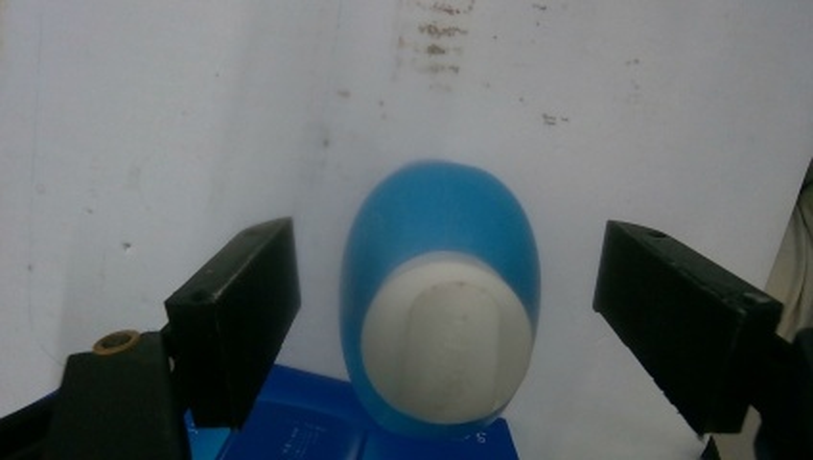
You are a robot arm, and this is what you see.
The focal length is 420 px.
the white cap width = 3 centimetres
